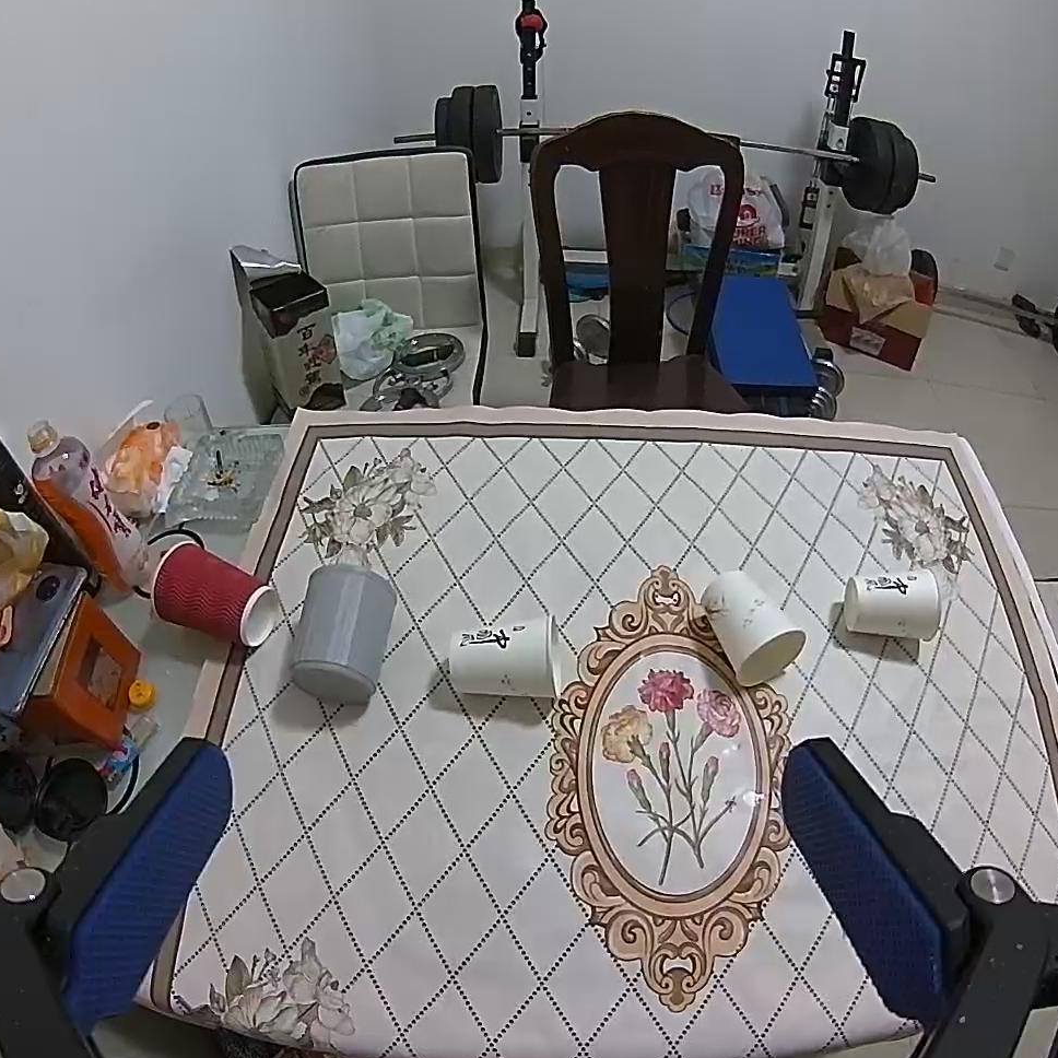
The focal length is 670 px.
| width of the grey cup at pixel [336, 655] in scene (m) | 0.08 |
| the grey cup at pixel [336, 655] span (m) | 0.12 |
